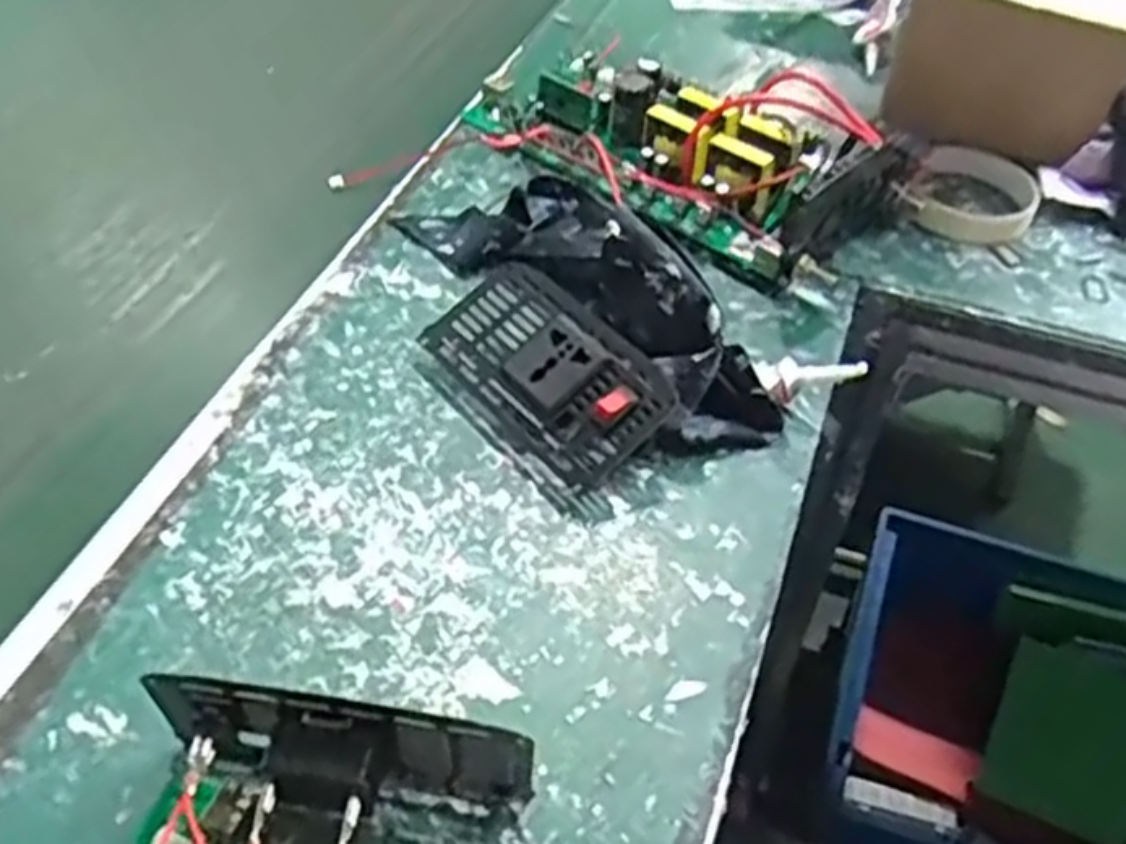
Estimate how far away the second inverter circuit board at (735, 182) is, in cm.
68.8
